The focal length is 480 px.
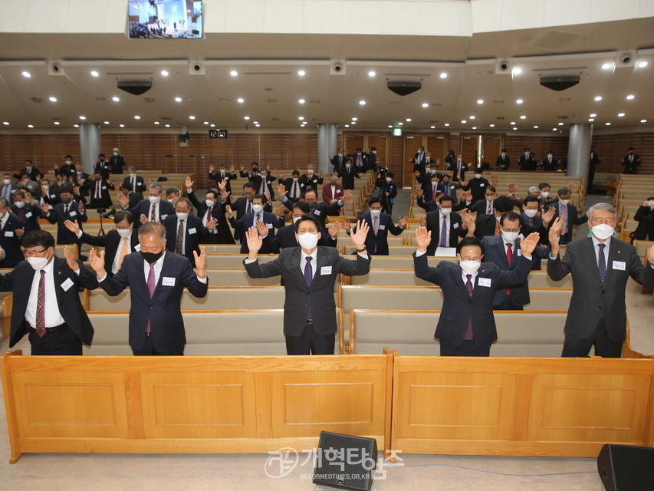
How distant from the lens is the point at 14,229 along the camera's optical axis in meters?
6.07

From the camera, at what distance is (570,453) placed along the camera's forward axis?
10.8ft

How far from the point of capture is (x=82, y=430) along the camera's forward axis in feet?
10.7

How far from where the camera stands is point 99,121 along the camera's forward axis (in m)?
18.6

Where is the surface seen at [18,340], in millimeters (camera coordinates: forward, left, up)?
(3533, 2271, -696)

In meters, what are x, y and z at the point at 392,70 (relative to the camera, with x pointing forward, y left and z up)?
(12.01, -1.63, 4.35)

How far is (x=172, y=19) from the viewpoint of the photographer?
1017cm

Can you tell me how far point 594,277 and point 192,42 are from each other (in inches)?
391

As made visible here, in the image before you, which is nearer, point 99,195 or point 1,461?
point 1,461

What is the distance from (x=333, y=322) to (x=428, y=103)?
42.5ft

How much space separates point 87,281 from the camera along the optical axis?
3576mm

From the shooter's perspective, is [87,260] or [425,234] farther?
[87,260]

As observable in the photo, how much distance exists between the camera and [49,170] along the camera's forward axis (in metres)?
21.7

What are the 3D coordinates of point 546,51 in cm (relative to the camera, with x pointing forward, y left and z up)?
(1090, -492, 435)

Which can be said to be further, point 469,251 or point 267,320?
point 267,320

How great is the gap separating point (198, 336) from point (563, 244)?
5.99 metres

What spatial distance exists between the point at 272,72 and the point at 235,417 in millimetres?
10458

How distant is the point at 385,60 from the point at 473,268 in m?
9.52

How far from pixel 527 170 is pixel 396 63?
9.46 meters

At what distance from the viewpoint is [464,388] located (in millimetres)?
3235

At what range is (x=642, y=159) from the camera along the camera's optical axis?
66.4 ft

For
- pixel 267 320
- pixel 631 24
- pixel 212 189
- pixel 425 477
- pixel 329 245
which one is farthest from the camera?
pixel 631 24

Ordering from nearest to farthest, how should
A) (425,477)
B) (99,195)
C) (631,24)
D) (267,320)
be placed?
1. (425,477)
2. (267,320)
3. (631,24)
4. (99,195)
